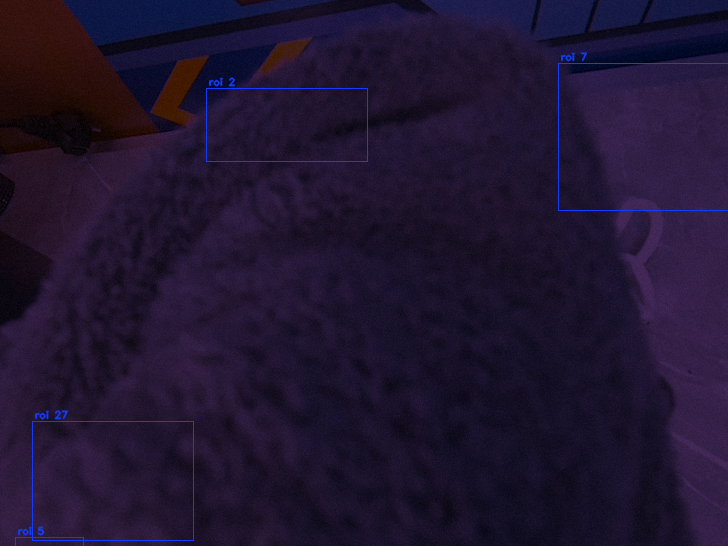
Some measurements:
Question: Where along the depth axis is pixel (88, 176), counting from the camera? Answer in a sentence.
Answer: It's about 43.9cm away.

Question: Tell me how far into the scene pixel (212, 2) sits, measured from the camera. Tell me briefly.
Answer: Maybe 35.9cm.

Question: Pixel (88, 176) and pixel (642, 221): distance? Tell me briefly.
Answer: Around 43.8cm.

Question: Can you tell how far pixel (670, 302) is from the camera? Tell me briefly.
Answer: Estimated at 33.9cm.

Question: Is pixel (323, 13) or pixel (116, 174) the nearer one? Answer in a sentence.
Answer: Pretty sure it's pixel (323, 13).

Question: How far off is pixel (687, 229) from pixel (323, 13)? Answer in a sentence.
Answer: It comes to 27.6cm.

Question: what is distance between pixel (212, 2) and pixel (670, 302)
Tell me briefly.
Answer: ~35.3cm

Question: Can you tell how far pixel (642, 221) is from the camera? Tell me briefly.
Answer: 36.0cm, roughly.

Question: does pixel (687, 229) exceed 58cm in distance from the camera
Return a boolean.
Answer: false

